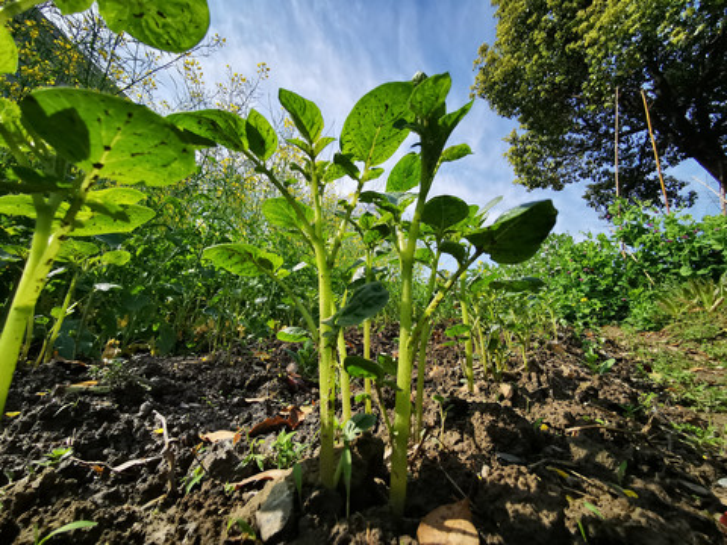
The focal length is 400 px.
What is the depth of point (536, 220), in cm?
16.0
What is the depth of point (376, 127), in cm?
19.3
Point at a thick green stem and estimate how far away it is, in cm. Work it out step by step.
Location: (405, 359)
Opposite edges: (396, 513), (423, 159)
Apparent size = √((423 - 396)² + (513 - 159)²) = 355 px
Real size ≈ 15.1 cm
Distance = focal length × real size / apparent size = 400 × 15.1 / 355 = 17.0 cm
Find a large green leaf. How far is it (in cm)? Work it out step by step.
Location: (109, 135)
Opposite edges: (21, 103), (194, 168)
Apparent size = √((194 - 21)² + (168 - 103)²) = 185 px
Real size ≈ 6.0 cm
Distance = focal length × real size / apparent size = 400 × 6.0 / 185 = 13.0 cm
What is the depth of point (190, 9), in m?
0.149
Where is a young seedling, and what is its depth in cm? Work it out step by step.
Location: (441, 220)
Opposite edges: (399, 513), (447, 74)
Apparent size = √((447 - 399)² + (513 - 74)²) = 442 px
Real size ≈ 19.4 cm
Distance = focal length × real size / apparent size = 400 × 19.4 / 442 = 17.6 cm
